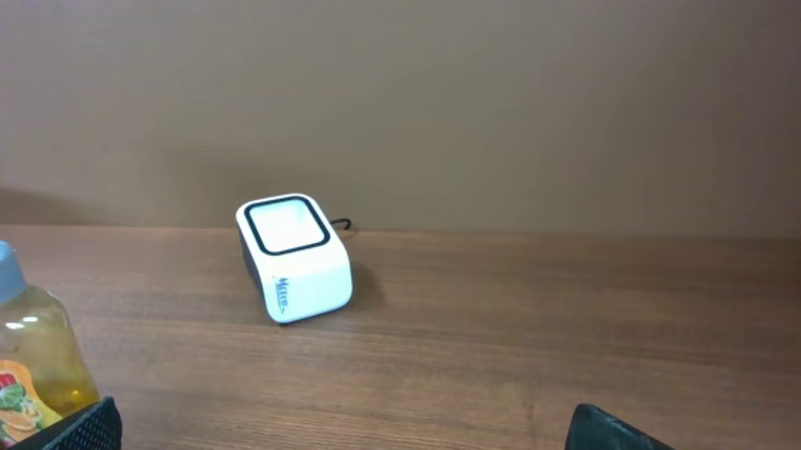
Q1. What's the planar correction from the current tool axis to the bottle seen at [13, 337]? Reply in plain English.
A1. It's 17.5 centimetres left and 6.9 centimetres down.

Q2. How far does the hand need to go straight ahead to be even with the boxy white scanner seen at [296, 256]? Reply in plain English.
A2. 32.9 centimetres.

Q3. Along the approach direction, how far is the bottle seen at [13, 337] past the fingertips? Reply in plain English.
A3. About 13.0 centimetres, forward only.

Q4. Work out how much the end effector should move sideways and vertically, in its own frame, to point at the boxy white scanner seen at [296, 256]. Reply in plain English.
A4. Move 4.7 centimetres left and 11.2 centimetres down.

